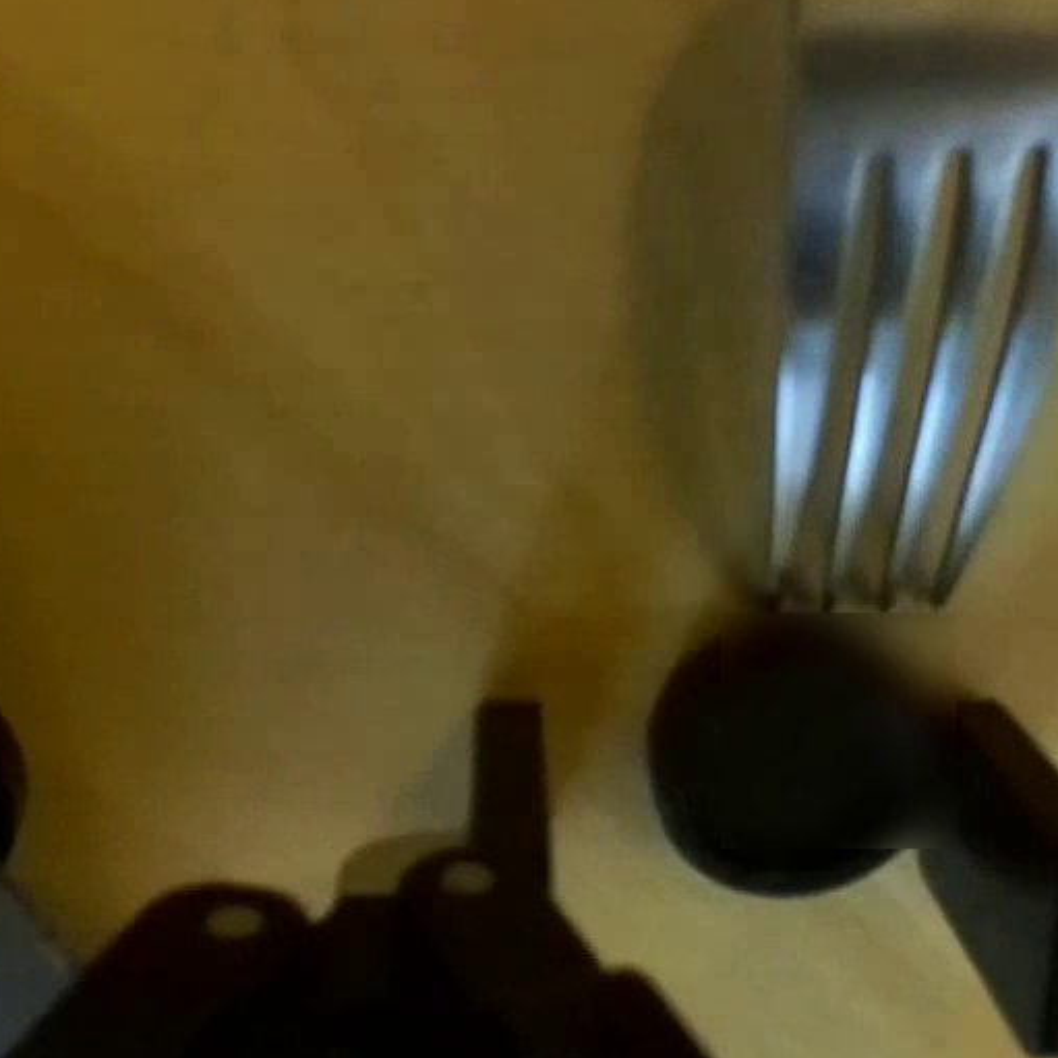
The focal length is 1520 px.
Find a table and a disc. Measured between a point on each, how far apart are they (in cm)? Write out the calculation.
Table: pixel (257, 375), depth ~ 14.8 cm
Disc: pixel (775, 773), depth ~ 15.9 cm
Offset in the image plane ~ 6.6 cm
Depth offset = 15.9 - 14.8 = 1.1 cm
Straight-line distance = sqrt(offset in the image plane**2 + depth offset**2) = sqrt(6.6**2 + 1.1**2) = 6.7 cm
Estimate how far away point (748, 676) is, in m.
0.156
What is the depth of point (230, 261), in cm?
14.3
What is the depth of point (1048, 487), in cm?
15.2
